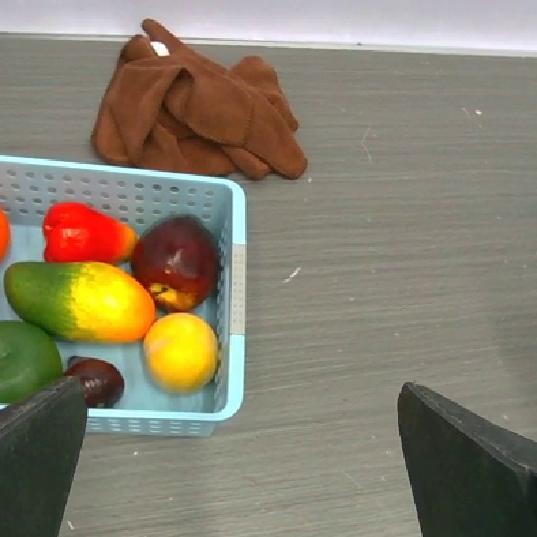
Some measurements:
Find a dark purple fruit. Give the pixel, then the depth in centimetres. (176,261), 42.2 cm
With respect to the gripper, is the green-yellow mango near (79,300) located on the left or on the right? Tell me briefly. With respect to the fingers, the green-yellow mango near (79,300) is located on the left.
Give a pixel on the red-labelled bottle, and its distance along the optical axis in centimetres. The camera can't see the red-labelled bottle from here.
